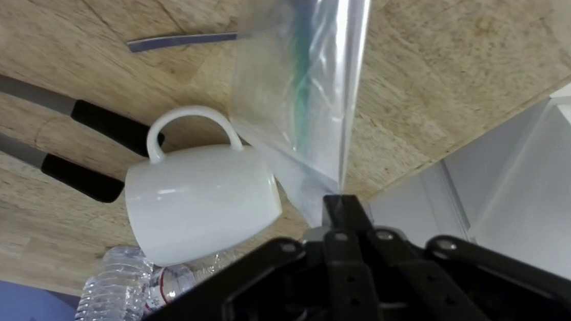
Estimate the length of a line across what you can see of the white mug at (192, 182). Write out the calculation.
Physical size: about 12.0 cm
Edge pixels: (161, 117), (225, 249)
Size in pixels = sqrt((225 - 161)^2 + (249 - 117)^2) = 147 px
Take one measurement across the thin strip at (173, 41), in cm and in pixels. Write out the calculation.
Physical size: about 7.9 cm
Edge pixels: (127, 47), (237, 33)
Size in pixels = sqrt((237 - 127)^2 + (47 - 33)^2) = 111 px
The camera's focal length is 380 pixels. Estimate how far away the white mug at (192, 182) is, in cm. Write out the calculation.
Depth = focal length * physical size / size in pixels = 380 * 12.0 / 147 = 31.0 cm
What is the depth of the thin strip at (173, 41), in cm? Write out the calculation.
Depth = focal length * physical size / size in pixels = 380 * 7.9 / 111 = 27.0 cm
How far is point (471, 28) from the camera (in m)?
0.255
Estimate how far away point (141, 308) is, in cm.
47.1
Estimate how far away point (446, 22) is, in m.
0.251
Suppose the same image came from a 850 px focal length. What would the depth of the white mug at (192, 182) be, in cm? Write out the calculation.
Depth = focal length * physical size / size in pixels = 850 * 12.0 / 147 = 69.4 cm
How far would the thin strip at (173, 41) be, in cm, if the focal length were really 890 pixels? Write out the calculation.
Depth = focal length * physical size / size in pixels = 890 * 7.9 / 111 = 63.3 cm
